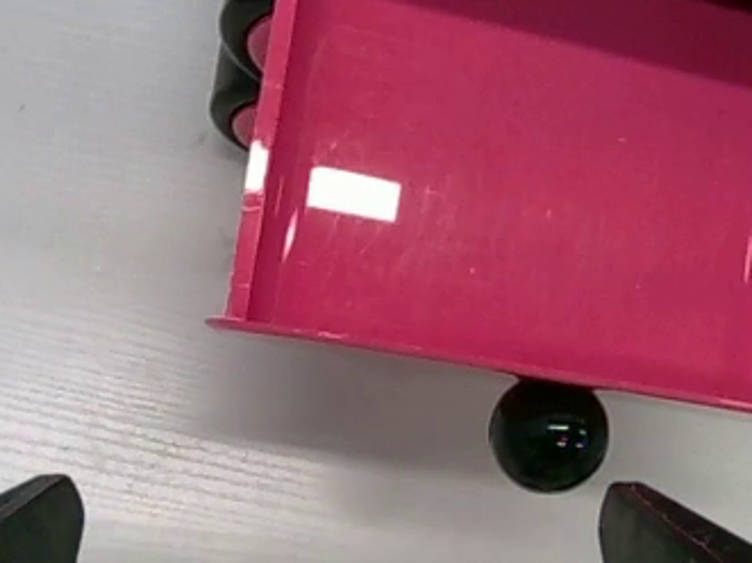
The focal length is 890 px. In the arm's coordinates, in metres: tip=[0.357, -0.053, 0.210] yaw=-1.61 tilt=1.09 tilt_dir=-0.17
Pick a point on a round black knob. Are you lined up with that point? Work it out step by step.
Round black knob: pixel (550, 427)
Going straight down, the gripper lands at: (230, 532)
Gap right in the image ≈ 0.063 m
Gap up in the image ≈ 0.022 m
Image right, in the arm's axes = (cos(yaw), sin(yaw)) = (cos(-1.61), sin(-1.61)) = (-0.039, -0.999)
Image up, in the arm's axes = (-sin(yaw), cos(yaw)) = (0.999, -0.039)
Move = gap right * image right + gap up * image up = 0.063 * (-0.039, -0.999) + 0.022 * (0.999, -0.039) = (0.020, -0.064) m
New position = tip + move = (0.357, -0.053) + (0.020, -0.064) = (0.377, -0.117) m
Length of the move = sqrt(0.020^2 + (-0.064)^2) = 0.067 m
Lined up (within 0.02 m)? 0.067 >= 0.02, so no
